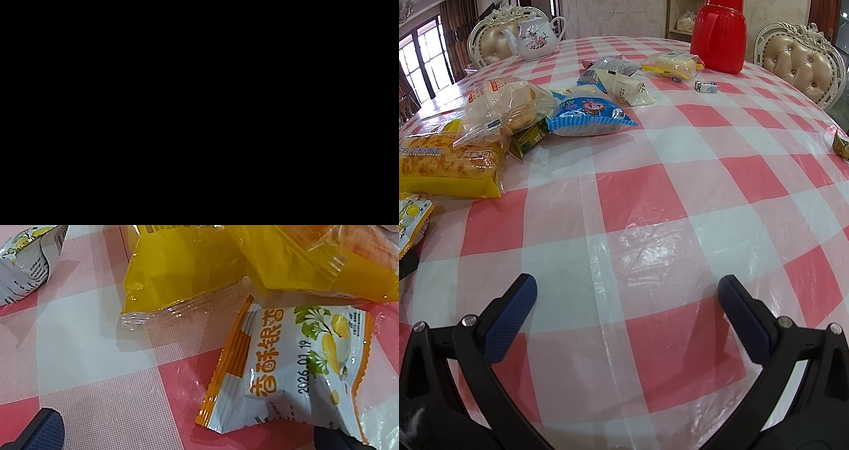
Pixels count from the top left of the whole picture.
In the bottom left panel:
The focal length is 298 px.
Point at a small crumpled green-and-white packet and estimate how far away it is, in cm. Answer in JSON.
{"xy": [25, 264], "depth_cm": 13.2}
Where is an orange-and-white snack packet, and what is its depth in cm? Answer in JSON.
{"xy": [291, 370], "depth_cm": 8.9}
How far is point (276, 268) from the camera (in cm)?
9.9
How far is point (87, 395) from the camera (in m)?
0.12
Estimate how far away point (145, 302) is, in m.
0.13
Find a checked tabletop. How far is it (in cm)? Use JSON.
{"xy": [107, 428], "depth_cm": 11.3}
